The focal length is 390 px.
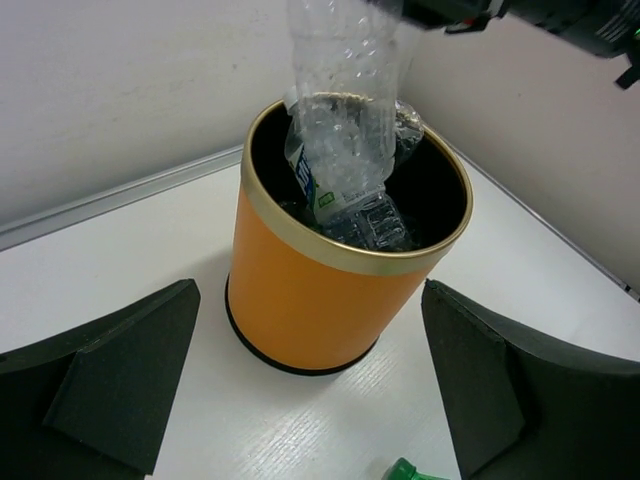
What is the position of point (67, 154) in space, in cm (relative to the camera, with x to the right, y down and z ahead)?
(-36.5, -12.2, 55.2)

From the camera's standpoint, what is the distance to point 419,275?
35.7cm

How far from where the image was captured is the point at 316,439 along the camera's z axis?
18.04 inches

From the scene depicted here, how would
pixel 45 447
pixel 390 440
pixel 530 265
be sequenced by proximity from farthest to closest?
1. pixel 530 265
2. pixel 390 440
3. pixel 45 447

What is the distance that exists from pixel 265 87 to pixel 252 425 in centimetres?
56.4

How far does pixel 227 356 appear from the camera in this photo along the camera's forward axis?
0.493 metres

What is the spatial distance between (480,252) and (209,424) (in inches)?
20.93

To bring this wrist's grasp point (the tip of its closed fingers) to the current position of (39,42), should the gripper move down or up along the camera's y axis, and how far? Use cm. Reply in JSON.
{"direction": "up", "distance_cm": 24.5}

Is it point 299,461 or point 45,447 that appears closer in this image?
point 45,447

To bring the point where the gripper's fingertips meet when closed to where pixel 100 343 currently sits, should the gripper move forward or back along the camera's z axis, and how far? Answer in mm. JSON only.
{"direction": "back", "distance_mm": 62}

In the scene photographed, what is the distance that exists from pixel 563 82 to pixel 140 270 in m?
0.836

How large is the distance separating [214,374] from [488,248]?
528mm

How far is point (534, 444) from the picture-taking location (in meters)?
0.070

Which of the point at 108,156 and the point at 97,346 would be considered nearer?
the point at 97,346

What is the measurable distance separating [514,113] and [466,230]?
0.320 metres

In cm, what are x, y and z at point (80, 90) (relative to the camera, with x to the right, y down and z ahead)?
(-31.9, -19.6, 50.8)

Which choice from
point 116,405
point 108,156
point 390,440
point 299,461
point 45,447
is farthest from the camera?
point 108,156

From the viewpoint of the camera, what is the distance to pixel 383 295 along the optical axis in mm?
363

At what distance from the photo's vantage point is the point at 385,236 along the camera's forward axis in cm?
35.6

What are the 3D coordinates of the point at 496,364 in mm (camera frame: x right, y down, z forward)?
(38, 27, 85)

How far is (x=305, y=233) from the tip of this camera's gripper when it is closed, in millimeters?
160

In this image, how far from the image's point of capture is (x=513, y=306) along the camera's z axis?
0.655 metres

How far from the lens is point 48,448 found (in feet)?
0.236

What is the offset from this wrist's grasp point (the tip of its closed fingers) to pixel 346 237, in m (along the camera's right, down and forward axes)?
(0.027, -0.021, 0.211)

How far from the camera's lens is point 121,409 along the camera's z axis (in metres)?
0.096

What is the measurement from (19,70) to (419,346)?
2.012 feet
